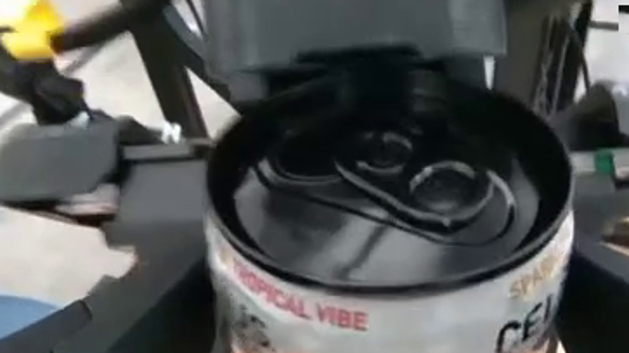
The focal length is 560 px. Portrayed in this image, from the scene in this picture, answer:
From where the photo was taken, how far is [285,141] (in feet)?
0.307

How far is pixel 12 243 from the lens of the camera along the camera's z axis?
74.76 inches

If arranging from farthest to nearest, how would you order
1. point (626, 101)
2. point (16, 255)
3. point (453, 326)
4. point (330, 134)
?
point (16, 255)
point (626, 101)
point (330, 134)
point (453, 326)

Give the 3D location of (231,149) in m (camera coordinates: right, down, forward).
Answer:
(-0.013, -0.004, 0.090)

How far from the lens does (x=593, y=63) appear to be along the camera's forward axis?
2.276 meters

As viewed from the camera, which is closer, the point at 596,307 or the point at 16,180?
the point at 596,307

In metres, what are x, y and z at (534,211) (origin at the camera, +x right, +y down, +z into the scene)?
(0.033, 0.005, 0.084)

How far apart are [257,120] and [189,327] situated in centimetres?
3.4

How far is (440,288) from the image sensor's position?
70mm

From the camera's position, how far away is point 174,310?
0.083 m

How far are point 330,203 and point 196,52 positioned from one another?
1.667ft

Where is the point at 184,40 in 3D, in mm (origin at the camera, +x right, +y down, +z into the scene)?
(-128, -134, 556)

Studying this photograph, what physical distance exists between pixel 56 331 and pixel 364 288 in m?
0.037

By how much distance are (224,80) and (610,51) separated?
2.639 metres

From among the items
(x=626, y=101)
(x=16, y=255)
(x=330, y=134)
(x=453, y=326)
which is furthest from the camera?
(x=16, y=255)

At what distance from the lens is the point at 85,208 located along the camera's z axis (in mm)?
133

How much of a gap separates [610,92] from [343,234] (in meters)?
0.076

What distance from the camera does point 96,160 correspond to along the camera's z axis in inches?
5.12

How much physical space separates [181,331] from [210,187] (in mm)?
22

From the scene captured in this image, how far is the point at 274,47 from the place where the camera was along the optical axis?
0.081m

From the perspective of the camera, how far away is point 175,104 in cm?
62.1

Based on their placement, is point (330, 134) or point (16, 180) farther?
point (16, 180)

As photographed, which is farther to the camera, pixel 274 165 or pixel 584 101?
pixel 584 101
